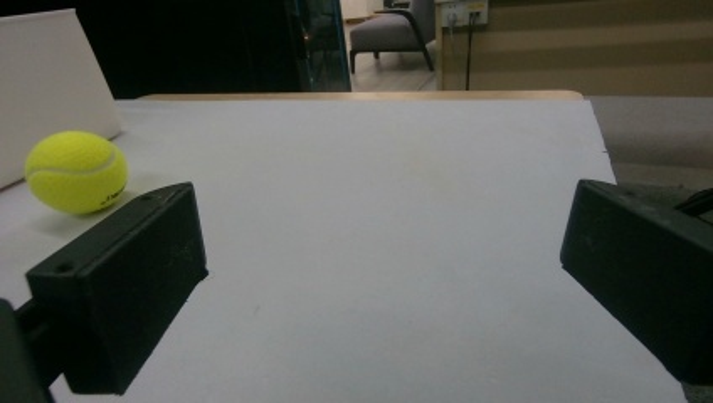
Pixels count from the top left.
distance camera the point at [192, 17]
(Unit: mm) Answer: 1358
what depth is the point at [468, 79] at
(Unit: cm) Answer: 148.5
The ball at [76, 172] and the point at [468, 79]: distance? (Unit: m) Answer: 1.464
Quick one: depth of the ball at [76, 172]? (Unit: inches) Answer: 10.7
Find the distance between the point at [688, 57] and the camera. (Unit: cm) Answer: 123.2
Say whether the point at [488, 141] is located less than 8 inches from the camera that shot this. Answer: No.
